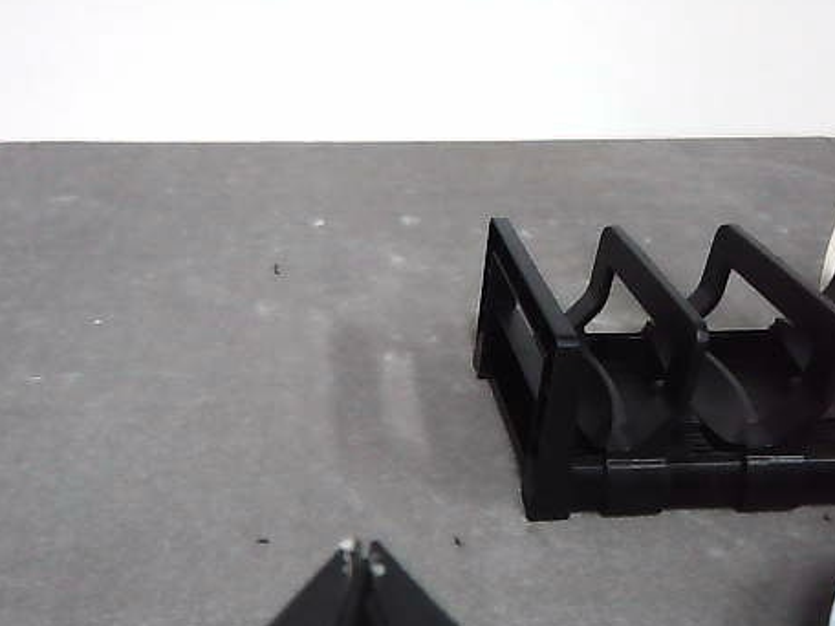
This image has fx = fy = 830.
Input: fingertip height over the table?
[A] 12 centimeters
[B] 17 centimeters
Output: A
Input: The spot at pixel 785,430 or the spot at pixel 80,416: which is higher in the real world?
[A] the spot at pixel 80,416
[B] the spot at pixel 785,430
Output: B
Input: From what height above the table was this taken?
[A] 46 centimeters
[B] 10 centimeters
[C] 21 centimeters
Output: C
